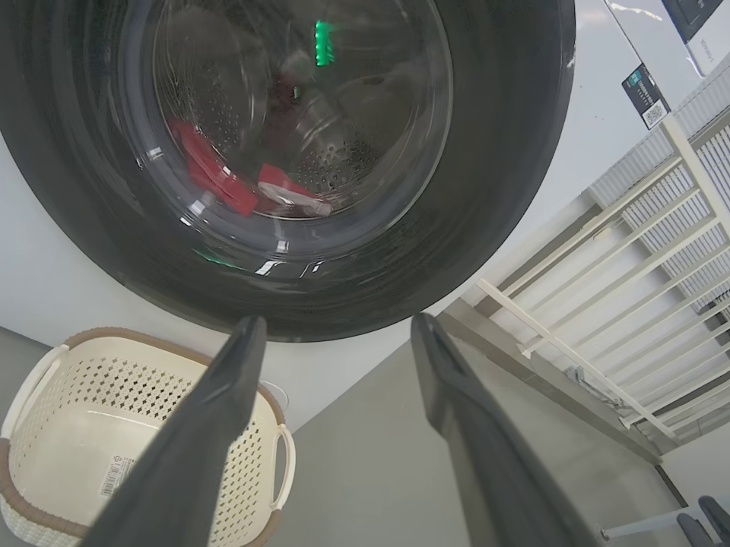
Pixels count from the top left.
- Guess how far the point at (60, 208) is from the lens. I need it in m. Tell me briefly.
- The depth of the point at (60, 208) is 0.333 meters.
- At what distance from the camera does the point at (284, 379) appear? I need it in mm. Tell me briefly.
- The point at (284, 379) is at a depth of 554 millimeters.
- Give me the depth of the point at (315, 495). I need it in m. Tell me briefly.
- In this image, the depth of the point at (315, 495) is roughly 0.628 meters.
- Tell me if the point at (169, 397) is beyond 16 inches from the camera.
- Yes
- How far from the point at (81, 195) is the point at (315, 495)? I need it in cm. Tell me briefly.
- The point at (81, 195) lies at a distance from the point at (315, 495) of about 58.7 centimeters.
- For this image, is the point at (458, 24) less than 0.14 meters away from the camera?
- No
